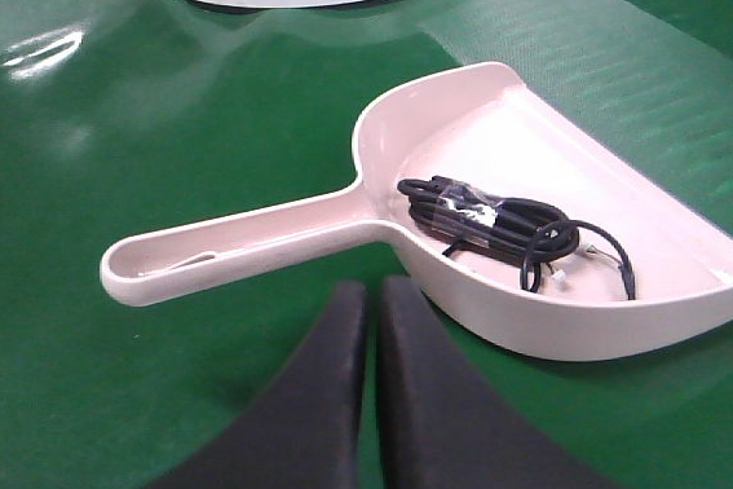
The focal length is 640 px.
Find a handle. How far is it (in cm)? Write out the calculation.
Location: (148, 268)
Opposite edges: (101, 280), (372, 212)
Size in pixels = √((372 − 101)² + (280 − 212)²) = 279 px
True size ≈ 12.5 cm
Depth = focal length × true size / size in pixels = 640 × 12.5 / 279 = 28.7 cm
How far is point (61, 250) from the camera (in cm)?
41.6
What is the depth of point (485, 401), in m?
0.08
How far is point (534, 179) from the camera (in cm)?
39.2
